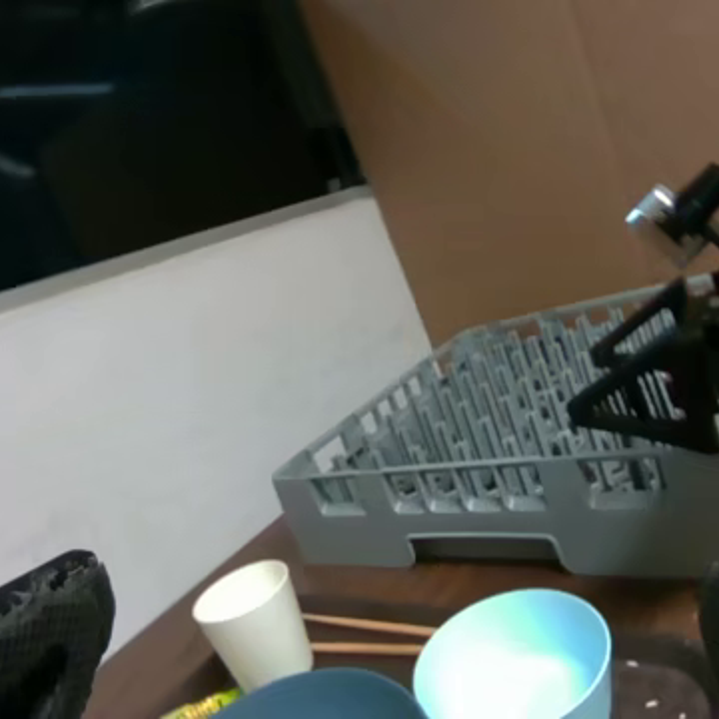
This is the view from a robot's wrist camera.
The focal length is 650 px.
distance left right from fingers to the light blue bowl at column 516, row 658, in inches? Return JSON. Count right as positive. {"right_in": 3.0}
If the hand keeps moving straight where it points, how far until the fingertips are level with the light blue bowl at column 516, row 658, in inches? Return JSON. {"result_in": 9.1}
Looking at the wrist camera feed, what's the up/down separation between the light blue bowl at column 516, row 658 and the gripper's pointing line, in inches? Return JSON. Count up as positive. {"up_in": -11.7}
